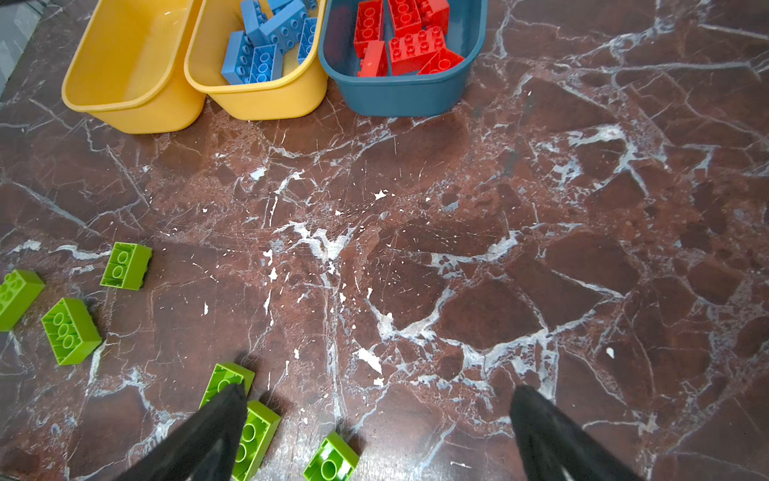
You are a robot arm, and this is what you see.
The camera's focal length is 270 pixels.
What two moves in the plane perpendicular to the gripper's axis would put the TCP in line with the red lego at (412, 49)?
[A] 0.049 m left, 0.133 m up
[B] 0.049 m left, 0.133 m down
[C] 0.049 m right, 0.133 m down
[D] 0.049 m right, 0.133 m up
[D]
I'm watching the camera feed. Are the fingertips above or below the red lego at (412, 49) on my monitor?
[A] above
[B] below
[B]
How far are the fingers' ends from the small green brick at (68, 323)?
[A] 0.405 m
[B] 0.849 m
[A]
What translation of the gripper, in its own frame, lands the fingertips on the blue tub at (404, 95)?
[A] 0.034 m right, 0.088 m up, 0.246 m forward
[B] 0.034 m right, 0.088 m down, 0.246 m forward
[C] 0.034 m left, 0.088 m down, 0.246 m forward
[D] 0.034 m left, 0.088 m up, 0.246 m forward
[A]
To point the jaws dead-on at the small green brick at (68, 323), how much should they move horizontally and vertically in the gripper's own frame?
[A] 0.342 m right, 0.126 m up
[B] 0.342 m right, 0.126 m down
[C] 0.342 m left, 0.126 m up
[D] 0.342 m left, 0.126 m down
[D]
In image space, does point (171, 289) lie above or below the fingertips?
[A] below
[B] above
[B]
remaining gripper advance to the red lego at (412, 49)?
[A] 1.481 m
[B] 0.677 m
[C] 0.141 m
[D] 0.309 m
[D]
